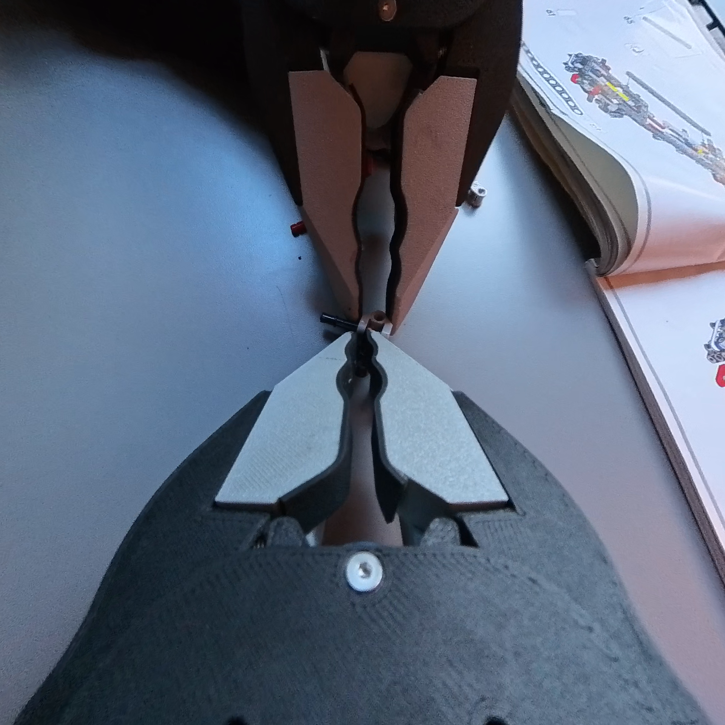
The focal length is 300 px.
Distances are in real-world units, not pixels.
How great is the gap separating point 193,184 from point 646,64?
352 millimetres

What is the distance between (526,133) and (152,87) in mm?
251

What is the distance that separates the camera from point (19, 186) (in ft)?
0.550

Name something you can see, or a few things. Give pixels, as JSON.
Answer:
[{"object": "black pin", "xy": [361, 355]}]

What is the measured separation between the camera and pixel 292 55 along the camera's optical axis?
0.103 metres

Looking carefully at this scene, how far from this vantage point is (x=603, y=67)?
226 millimetres

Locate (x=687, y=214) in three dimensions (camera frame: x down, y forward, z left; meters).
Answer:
(-0.079, 0.163, -0.174)

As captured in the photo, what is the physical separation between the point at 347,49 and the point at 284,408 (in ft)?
0.399

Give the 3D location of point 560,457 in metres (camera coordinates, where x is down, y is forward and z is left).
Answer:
(0.048, 0.155, -0.101)

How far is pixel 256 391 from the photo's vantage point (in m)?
0.150

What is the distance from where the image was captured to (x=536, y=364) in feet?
0.551

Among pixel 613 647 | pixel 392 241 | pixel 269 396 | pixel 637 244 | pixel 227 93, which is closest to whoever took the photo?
pixel 613 647

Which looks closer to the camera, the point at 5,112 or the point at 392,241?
the point at 392,241

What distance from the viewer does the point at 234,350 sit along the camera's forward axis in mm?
154

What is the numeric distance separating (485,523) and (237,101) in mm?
268

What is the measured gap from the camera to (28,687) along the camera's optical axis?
11.2 cm

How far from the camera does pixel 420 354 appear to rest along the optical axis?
6.44 inches

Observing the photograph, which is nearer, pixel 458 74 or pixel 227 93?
pixel 458 74
